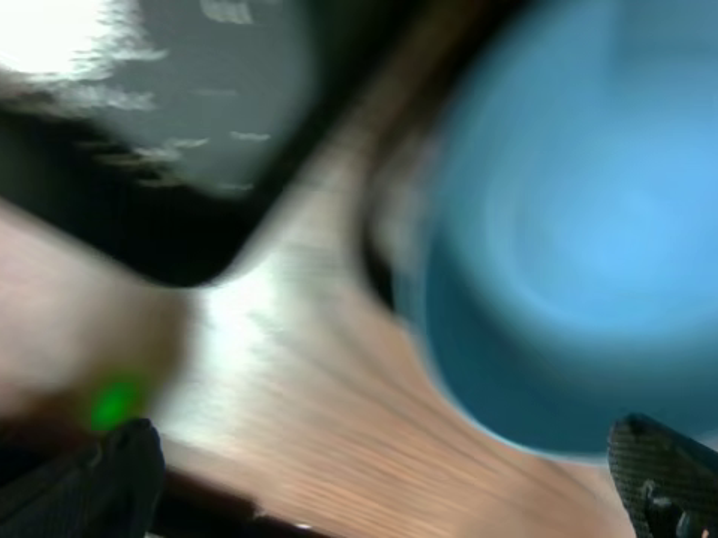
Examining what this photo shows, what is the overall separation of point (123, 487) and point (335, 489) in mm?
224

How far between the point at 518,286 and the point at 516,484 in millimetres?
156

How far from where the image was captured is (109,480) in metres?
0.081

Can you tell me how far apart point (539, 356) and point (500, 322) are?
1.10 inches

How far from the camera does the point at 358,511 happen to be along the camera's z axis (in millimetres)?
300

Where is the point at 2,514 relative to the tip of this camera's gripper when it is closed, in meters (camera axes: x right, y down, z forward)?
(-0.047, -0.004, -0.034)

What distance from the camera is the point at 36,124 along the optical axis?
0.539ft

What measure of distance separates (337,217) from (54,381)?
0.511ft

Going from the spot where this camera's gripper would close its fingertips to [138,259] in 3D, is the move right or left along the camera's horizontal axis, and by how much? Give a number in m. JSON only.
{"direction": "left", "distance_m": 0.074}

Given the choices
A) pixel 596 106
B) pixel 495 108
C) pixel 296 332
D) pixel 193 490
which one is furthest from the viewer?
pixel 193 490

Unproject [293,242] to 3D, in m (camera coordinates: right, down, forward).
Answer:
(-0.026, -0.011, 0.198)

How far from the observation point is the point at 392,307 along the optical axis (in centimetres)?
21.8

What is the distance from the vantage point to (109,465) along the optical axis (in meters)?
0.080

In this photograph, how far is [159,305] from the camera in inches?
8.33

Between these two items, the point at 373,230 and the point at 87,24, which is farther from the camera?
the point at 373,230

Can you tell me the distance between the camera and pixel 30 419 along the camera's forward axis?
0.794ft

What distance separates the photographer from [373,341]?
8.98 inches

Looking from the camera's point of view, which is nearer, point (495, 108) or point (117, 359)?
point (495, 108)

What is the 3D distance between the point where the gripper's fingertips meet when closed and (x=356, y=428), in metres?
0.172

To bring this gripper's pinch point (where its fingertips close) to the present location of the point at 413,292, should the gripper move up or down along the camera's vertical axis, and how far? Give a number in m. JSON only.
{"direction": "up", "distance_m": 0.027}

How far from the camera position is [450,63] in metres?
0.164

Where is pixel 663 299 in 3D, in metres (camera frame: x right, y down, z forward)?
(0.142, 0.014, 0.218)

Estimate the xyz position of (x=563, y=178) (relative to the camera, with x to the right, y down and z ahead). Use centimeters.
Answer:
(7.9, -3.5, 18.4)

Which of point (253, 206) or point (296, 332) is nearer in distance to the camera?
point (253, 206)

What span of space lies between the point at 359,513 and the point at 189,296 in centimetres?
18.3

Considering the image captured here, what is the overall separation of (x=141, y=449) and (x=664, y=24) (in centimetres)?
18.7

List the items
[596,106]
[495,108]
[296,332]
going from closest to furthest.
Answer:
1. [495,108]
2. [596,106]
3. [296,332]
